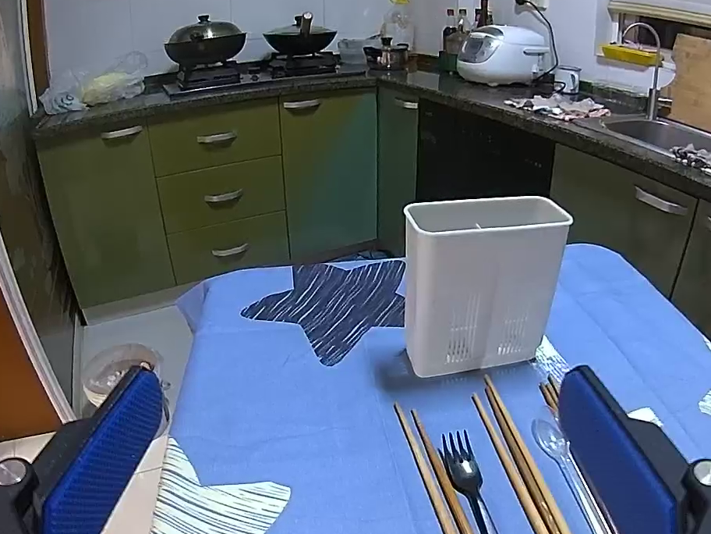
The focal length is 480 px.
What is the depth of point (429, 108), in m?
1.527
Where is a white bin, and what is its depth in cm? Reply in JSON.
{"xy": [482, 259], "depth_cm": 38.8}
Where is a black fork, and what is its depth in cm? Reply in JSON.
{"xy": [456, 450], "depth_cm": 36.4}
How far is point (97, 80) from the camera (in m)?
1.520
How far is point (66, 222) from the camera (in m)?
1.449
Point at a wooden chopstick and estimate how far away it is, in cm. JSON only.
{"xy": [434, 496], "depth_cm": 32.3}
